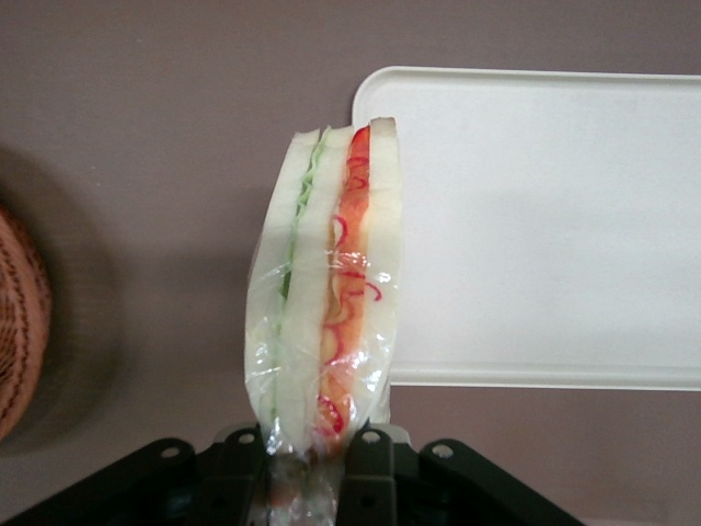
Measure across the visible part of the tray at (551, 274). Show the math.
Physical size ≈ 27.1 cm
Edge pixels: (524, 386), (530, 72)
Size in pixels = √((530 - 524)² + (386 - 72)²) = 314 px
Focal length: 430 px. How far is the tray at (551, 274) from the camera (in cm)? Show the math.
Depth = focal length · physical size / size in pixels = 430 · 27.1 / 314 = 37.1 cm
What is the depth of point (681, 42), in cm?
33.8
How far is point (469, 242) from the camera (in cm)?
36.6
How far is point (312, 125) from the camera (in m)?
0.351
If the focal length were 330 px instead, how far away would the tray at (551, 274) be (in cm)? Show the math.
Depth = focal length · physical size / size in pixels = 330 · 27.1 / 314 = 28.5 cm
